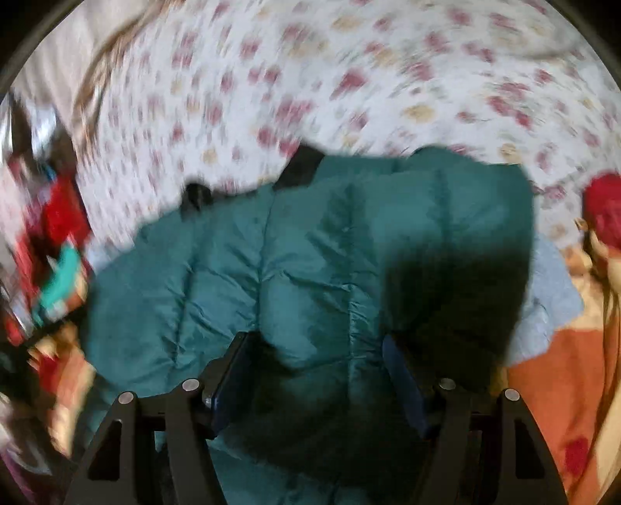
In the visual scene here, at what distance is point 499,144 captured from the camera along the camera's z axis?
0.15 m

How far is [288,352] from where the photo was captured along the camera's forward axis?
10.9 cm

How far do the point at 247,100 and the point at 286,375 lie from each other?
0.948 ft

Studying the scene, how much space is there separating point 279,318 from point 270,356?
0.02 metres

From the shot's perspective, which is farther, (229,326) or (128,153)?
(128,153)

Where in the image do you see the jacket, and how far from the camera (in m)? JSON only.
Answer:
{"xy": [295, 248], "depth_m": 0.125}

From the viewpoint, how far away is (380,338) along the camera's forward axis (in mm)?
105

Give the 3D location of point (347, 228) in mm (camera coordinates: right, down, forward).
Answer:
(19, -25, 126)

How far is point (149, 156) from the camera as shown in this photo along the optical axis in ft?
1.02

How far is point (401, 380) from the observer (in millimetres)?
83

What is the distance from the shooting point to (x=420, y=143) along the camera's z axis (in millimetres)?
184

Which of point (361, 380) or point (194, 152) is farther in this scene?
point (194, 152)

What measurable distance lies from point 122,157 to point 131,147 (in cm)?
6.4

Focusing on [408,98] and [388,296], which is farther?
[408,98]

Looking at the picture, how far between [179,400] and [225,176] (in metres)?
0.28

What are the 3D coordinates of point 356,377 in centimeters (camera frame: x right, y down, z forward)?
(2.0, 4.6, 10.0)

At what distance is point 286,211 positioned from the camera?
0.459 feet

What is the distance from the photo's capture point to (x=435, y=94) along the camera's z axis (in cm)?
16.6
